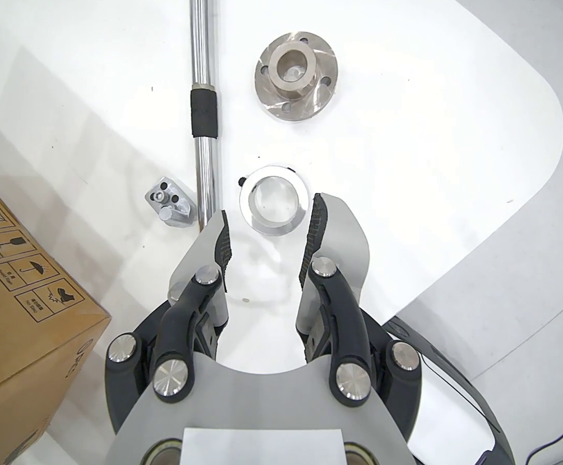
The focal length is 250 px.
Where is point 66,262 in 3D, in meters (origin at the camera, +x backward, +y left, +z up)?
(-0.237, 0.215, -0.031)

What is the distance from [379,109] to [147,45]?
0.613 feet

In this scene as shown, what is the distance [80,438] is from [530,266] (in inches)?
43.92

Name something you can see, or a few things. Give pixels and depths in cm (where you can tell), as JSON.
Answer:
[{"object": "round flange", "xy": [297, 75]}, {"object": "steel rod", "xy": [202, 99], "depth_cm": 16.1}, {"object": "small metal bracket", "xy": [169, 201], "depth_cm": 18.9}, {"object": "metal ring", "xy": [273, 206]}]

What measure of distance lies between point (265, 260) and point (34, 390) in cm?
21.7

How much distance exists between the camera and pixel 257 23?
0.158m

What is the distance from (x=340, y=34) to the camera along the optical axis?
15.0 centimetres

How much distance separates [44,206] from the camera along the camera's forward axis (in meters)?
0.230

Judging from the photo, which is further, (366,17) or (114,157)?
(114,157)

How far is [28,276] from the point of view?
0.681ft

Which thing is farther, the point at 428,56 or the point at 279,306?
the point at 279,306

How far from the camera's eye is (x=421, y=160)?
15.8cm

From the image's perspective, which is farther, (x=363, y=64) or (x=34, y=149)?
(x=34, y=149)

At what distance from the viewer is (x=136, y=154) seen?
7.79 inches

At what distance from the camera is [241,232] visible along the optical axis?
194 mm

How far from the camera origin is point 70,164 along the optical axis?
0.213m

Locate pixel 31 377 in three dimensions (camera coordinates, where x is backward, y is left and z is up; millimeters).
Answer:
(-172, 184, -109)

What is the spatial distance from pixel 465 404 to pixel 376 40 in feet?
2.322
